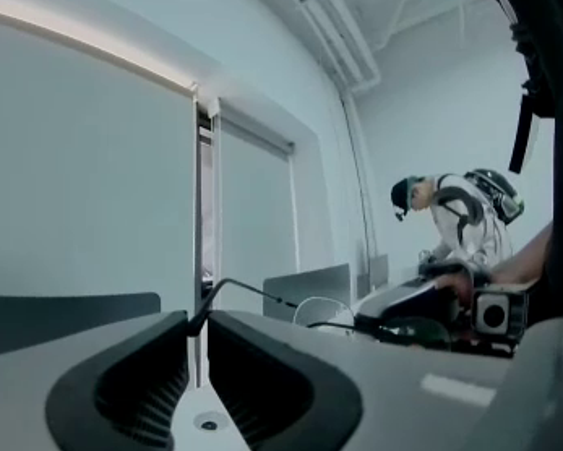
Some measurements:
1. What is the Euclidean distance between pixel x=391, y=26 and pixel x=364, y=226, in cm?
Roughly 191.9 centimetres in a straight line.
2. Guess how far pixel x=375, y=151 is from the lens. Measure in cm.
It's 240.8 centimetres away.
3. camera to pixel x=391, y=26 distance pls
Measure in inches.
Approximately 77.7 inches.
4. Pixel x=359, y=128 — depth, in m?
Its depth is about 2.391 metres.
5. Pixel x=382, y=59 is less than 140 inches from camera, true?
Yes.
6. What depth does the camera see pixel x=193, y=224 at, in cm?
It's about 74.9 centimetres away.
